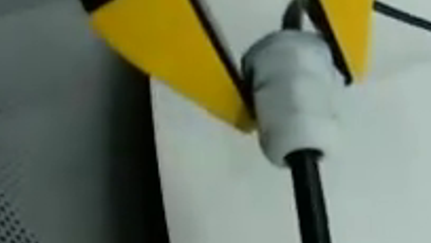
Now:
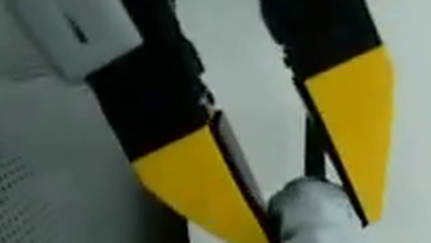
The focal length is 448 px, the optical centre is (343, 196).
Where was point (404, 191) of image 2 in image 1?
[387, 95]
